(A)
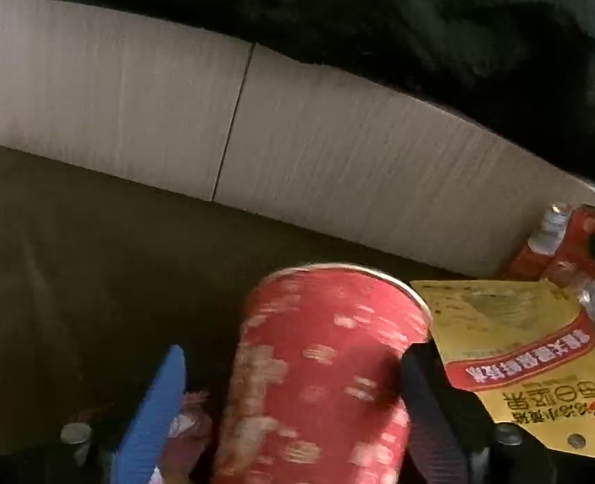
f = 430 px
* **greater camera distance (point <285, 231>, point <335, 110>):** point <285, 231>
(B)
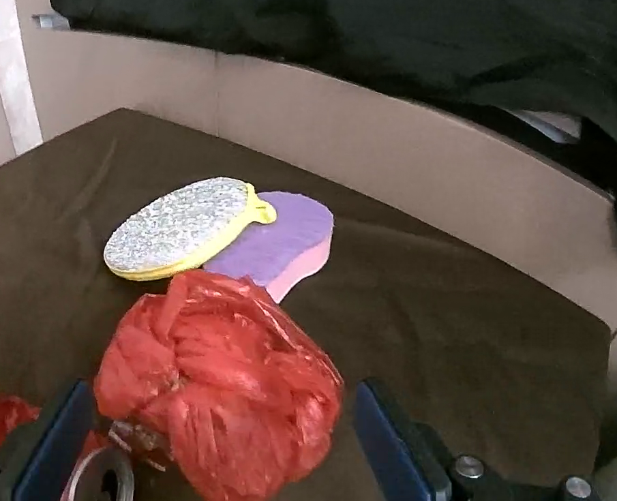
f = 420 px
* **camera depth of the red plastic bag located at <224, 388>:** 0.147 meters
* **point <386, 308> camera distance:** 0.270 meters
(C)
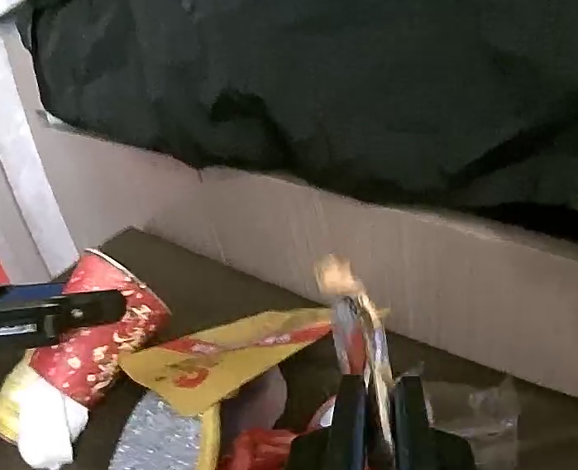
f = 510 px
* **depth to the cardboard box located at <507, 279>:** 0.248 meters
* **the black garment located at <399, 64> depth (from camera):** 0.221 meters
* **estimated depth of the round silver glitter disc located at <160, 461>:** 0.220 meters
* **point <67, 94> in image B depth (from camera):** 0.565 meters
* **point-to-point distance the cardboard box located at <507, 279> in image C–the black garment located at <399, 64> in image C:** 0.124 meters
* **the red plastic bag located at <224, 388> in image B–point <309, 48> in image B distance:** 0.273 meters
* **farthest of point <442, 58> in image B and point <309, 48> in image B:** point <309, 48> in image B
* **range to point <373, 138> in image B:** 0.339 meters
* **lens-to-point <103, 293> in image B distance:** 0.249 meters
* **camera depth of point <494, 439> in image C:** 0.239 meters
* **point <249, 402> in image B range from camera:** 0.146 meters
